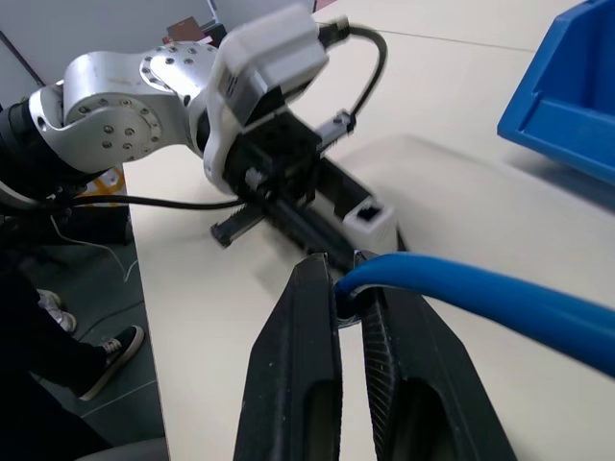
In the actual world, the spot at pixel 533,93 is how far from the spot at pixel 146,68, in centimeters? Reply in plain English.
A string stretched from the spot at pixel 533,93 to the spot at pixel 146,68 would measure 22.8 cm.
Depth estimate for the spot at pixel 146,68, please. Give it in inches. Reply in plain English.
The spot at pixel 146,68 is at a depth of 9.2 in.
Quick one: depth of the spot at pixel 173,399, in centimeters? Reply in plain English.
In camera coordinates, the spot at pixel 173,399 has a depth of 19.4 cm.
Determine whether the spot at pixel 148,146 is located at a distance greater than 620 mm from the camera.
no
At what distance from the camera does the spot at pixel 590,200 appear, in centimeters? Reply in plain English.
The estimated depth of the spot at pixel 590,200 from the camera is 20.0 cm.
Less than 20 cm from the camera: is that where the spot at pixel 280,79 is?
yes
